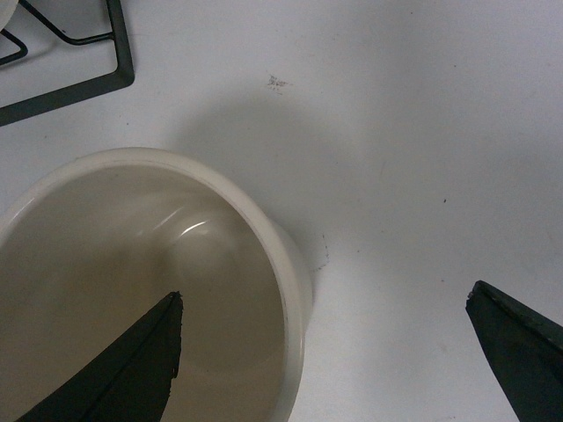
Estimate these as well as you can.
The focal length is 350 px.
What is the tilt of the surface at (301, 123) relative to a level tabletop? 0 degrees.
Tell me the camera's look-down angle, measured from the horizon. 79 degrees.
